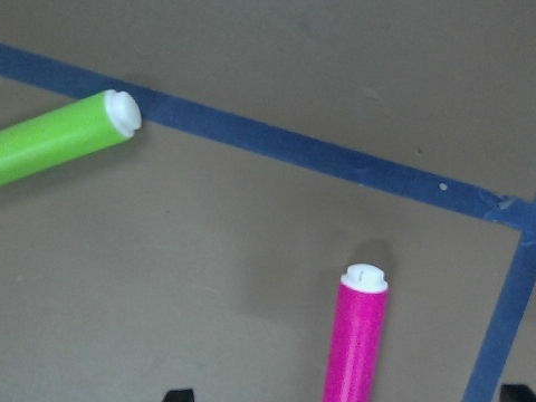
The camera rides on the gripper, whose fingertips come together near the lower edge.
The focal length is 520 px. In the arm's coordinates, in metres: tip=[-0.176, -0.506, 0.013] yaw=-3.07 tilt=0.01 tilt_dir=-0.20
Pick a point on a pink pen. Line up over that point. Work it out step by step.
Pink pen: at (360, 319)
Going straight down, the gripper lands at: (343, 393)
Offset right in the picture ≈ 0.006 m
Offset up in the picture ≈ 0.024 m
Picture right, in the arm's axes = (cos(yaw), sin(yaw)) = (cos(-3.07), sin(-3.07)) = (-0.997, -0.072)
Picture up, in the arm's axes = (-sin(yaw), cos(yaw)) = (0.072, -0.997)
Move = offset right × picture right + offset up × picture up = 0.006 × (-0.997, -0.072) + 0.024 × (0.072, -0.997) = (-0.004, -0.024) m
Goal = tip + move = (-0.176, -0.506) + (-0.004, -0.024) = (-0.180, -0.530) m
Length of the move = √((-0.004)² + (-0.024)²) = 0.024 m
Lined up already (within 0.02 m)? 0.024 ≥ 0.02, so no
